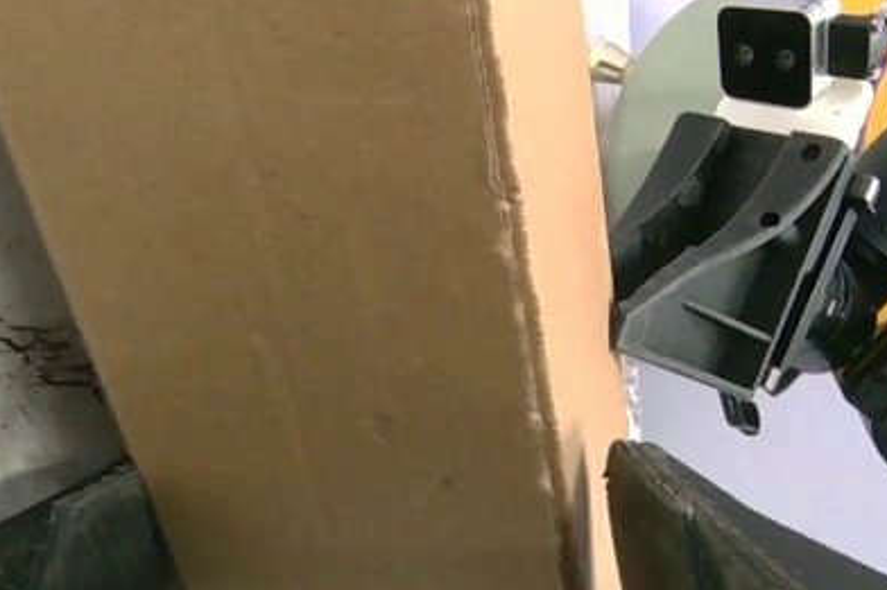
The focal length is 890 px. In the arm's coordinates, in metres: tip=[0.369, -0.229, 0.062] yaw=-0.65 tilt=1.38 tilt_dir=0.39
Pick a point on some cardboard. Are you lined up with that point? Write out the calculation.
Cardboard: pixel (274, 32)
Where the gripper would land if lowered straight down: (152, 463)
Gap right in the image ≈ -0.064 m (measured parallel to the ground, though from here the point appears right of the landing spot)
Gap up in the image ≈ 0.043 m
Image right, in the arm's axes = (cos(yaw), sin(yaw)) = (cos(-0.65), sin(-0.65)) = (0.796, -0.605)
Image up, in the arm's axes = (-sin(yaw), cos(yaw)) = (0.605, 0.796)
Move = gap right * image right + gap up * image up = -0.064 * (0.796, -0.605) + 0.043 * (0.605, 0.796) = (-0.025, 0.073) m
New position = tip + move = (0.369, -0.229) + (-0.025, 0.073) = (0.344, -0.156) m
Length of the move = sqrt((-0.025)^2 + 0.073^2) = 0.077 m
Lined up (within 0.02 m)? 0.077 >= 0.02, so no
